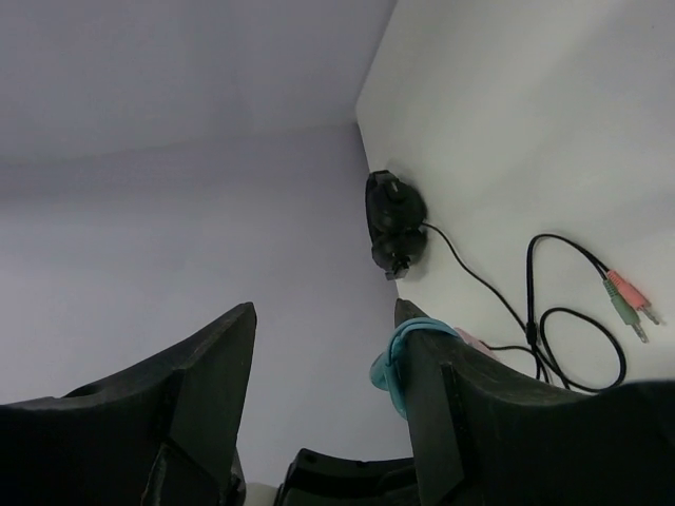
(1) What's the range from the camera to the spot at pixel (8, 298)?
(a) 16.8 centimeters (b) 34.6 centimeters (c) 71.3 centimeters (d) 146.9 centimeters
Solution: c
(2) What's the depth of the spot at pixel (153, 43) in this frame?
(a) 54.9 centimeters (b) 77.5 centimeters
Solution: a
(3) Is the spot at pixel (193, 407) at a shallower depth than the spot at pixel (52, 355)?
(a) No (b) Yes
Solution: b
